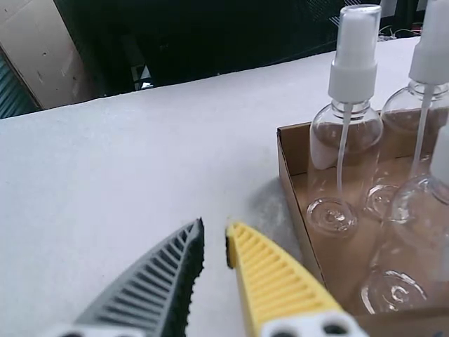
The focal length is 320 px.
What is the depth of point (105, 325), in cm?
8.0
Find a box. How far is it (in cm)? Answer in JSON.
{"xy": [337, 261], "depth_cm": 27.7}
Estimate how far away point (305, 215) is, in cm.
31.7
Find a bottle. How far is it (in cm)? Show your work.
Pixel: (346, 129)
Endpoints: (318, 113), (382, 125)
Apparent span = √((382 − 318)² + (125 − 113)²) = 65 px
Real span ≈ 4.5 cm
Distance from the camera = focal length × real span / apparent span = 320 × 4.5 / 65 = 22.2 cm
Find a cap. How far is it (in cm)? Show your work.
Pixel: (354, 66)
Endpoints: (337, 51), (374, 55)
Apparent span = √((374 − 337)² + (55 − 51)²) = 37 px
Real span ≈ 2.0 cm
Distance from the camera = focal length × real span / apparent span = 320 × 2.0 / 37 = 17.3 cm
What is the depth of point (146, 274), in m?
0.098
